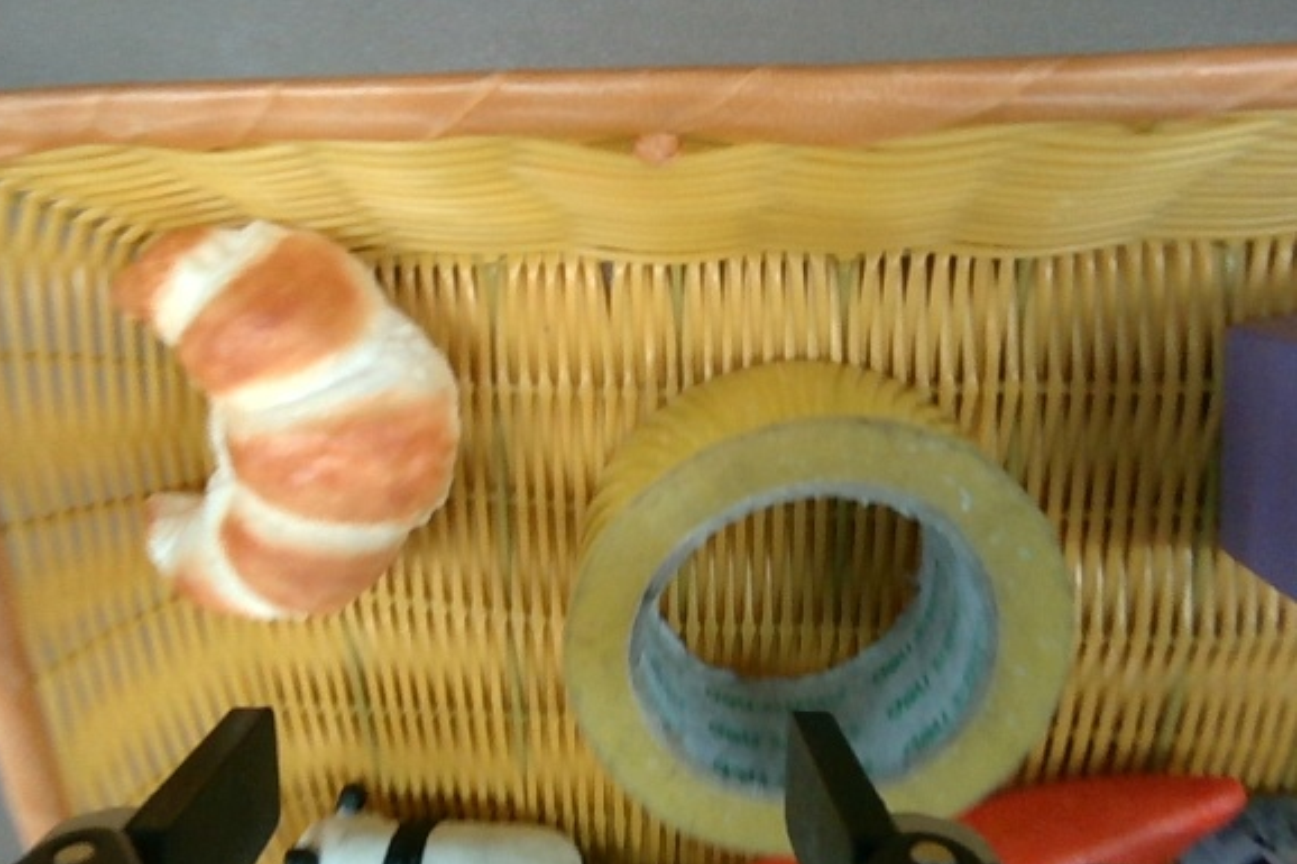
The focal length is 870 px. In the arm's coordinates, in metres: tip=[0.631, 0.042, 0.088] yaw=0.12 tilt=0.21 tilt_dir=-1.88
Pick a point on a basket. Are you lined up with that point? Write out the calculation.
Basket: at (1035, 243)
Going straight down, the gripper lands at: (554, 666)
Error right in the image: about 0.110 m
Error up in the image: about 0.092 m
Image right, in the arm's axes = (cos(yaw), sin(yaw)) = (cos(0.12), sin(0.12)) = (0.993, 0.120)
Image up, in the arm's axes = (-sin(yaw), cos(yaw)) = (-0.120, 0.993)
Move = error right * image right + error up * image up = 0.110 * (0.993, 0.120) + 0.092 * (-0.120, 0.993) = (0.098, 0.105) m
New position = tip + move = (0.631, 0.042) + (0.098, 0.105) = (0.729, 0.147) m
Distance to move = sqrt(0.098^2 + 0.105^2) = 0.144 m
Lined up (within 0.02 m)? 0.144 >= 0.02, so no
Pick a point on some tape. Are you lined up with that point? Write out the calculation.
Tape: at (941, 705)
Going straight down, the gripper lands at: (554, 666)
Error right in the image: about 0.091 m
Error up in the image: about -0.015 m
Image right, in the arm's axes = (cos(yaw), sin(yaw)) = (cos(0.12), sin(0.12)) = (0.993, 0.120)
Image up, in the arm's axes = (-sin(yaw), cos(yaw)) = (-0.120, 0.993)
Move = error right * image right + error up * image up = 0.091 * (0.993, 0.120) + (-0.015) * (-0.120, 0.993) = (0.092, -0.004) m
New position = tip + move = (0.631, 0.042) + (0.092, -0.004) = (0.723, 0.038) m
Distance to move = sqrt(0.092^2 + (-0.004)^2) = 0.092 m
Lined up (within 0.02 m)? 0.092 >= 0.02, so no
